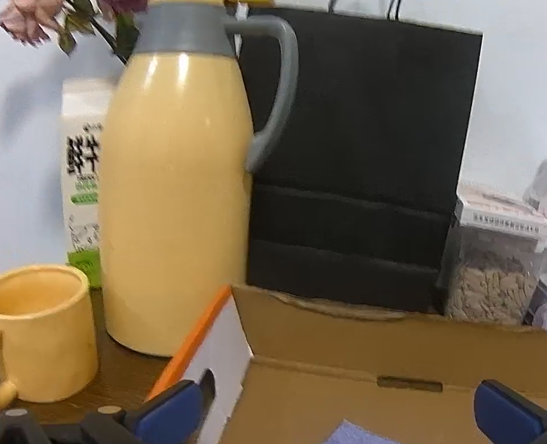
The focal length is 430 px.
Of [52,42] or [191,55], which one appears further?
[52,42]

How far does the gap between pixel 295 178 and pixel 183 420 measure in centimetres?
35.7

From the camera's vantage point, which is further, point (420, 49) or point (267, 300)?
point (420, 49)

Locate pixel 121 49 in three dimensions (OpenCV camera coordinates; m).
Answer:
(-0.175, -0.196, 0.435)

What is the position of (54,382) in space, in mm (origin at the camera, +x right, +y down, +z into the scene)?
(-169, 112, 276)

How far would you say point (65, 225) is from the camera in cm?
43.2

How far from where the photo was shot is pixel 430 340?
1.045ft

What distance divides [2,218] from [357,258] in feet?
2.061

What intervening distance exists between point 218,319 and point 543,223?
12.63 inches

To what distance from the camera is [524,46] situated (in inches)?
18.21

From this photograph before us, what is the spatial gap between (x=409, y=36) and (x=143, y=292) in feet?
1.147

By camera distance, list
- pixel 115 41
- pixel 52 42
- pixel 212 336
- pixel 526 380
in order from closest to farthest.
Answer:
pixel 212 336, pixel 526 380, pixel 115 41, pixel 52 42

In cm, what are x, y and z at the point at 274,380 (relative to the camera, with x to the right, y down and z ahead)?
(-0.1, 12.7, 32.9)

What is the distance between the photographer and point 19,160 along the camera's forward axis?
0.634 metres

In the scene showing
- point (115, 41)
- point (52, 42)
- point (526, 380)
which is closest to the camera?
point (526, 380)

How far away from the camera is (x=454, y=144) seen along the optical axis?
1.328 ft

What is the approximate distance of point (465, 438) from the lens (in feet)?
0.879

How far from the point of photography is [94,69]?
573 millimetres

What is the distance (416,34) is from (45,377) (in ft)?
1.479

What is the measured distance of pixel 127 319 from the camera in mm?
346

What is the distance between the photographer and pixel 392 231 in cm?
44.5

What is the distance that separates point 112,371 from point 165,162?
0.174 m

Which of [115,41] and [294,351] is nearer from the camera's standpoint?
[294,351]
